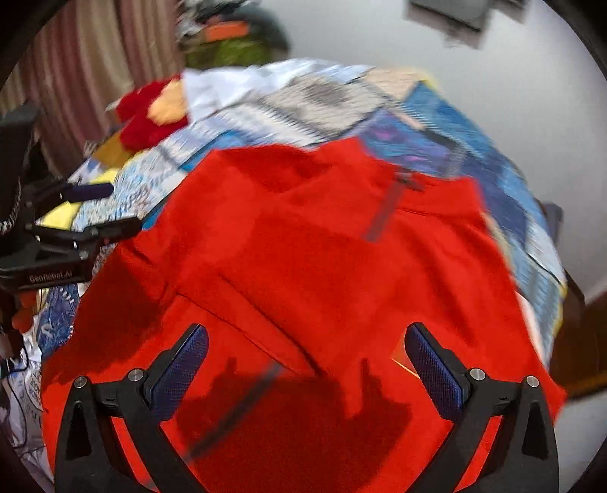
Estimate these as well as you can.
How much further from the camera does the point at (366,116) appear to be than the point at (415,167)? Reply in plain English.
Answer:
Seen from the camera, the point at (366,116) lies further off than the point at (415,167) by about 4.7 inches.
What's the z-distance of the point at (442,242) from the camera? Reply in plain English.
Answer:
The camera sees the point at (442,242) at a depth of 8.8 inches.
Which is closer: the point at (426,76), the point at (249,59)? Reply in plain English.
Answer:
Out of the point at (426,76) and the point at (249,59), closest to the camera is the point at (426,76).
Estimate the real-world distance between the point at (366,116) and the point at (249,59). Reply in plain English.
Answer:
The 3D distance between the point at (366,116) and the point at (249,59) comes to 50.0 inches.
